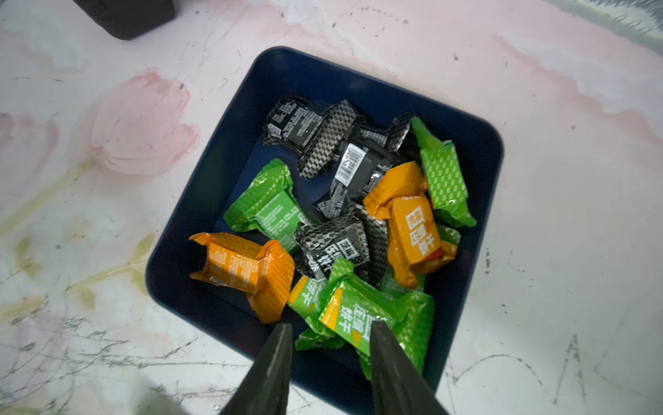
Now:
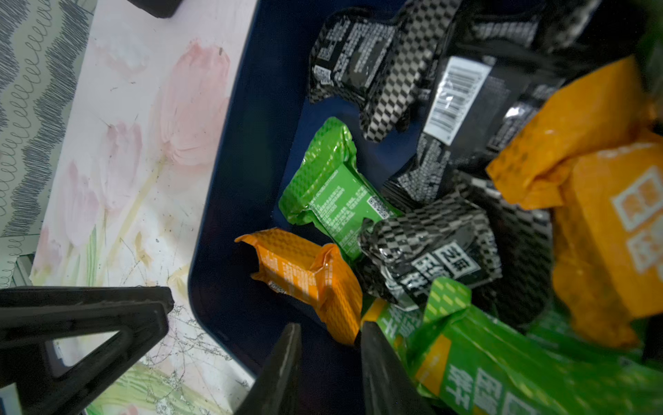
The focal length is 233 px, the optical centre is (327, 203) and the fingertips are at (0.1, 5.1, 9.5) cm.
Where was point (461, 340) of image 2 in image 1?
[347, 288]
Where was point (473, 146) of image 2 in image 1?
[357, 189]
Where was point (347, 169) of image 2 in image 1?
[286, 194]
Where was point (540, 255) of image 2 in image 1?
[383, 244]
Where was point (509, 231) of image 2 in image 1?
[372, 233]
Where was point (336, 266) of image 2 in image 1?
[273, 259]
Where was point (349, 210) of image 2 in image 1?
[285, 221]
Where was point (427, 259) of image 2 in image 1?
[332, 247]
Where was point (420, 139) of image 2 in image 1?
[332, 182]
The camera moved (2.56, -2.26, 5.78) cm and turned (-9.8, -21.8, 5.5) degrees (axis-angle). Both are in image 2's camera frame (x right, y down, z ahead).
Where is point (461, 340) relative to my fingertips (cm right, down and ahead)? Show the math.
Match in image 1: (347, 288)
Lens distortion: small
With the camera's turn undone = (347, 288) rotated by (9.8, 21.8, -5.5) degrees = (448, 245)
Disparity in y = 245 - 340 = -95 px
Pixels from centre = 245 - 203 = 42 px
Depth = (focal length * move down - pixels from centre * move ahead) / disparity = (233 * (-2.26) - 42 * 5.78) / (-95) = (-526.58 - 242.76) / (-95) = -769.34 / (-95) = 8.1 cm
Right of the camera ≈ 4.7 cm
Down from the camera ≈ 4.5 cm
Offset = (right, down, depth) - fingertips = (4.7, 4.5, 8.1) - (0.1, 5.1, 9.5) = (4.6, -0.6, -1.4) cm
Is that point where the fingertips would close? maybe
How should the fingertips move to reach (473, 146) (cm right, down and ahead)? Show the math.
Match in image 1: (357, 189)
Lens distortion: small, but non-square pixels can throw off triangulation
Depth by eye ≈ 8.6 cm
Right of the camera = (x - centre x) * depth / focal length = (473 - 327) * 8.6 / 233 = 5.4 cm
Down from the camera = (y - centre y) * depth / focal length = (146 - 203) * 8.6 / 233 = -2.1 cm
Offset = (right, down, depth) - fingertips = (5.4, -2.1, 8.6) - (0.1, 5.1, 9.5) = (5.3, -7.2, -0.9) cm
Is that point where the fingertips would close? no
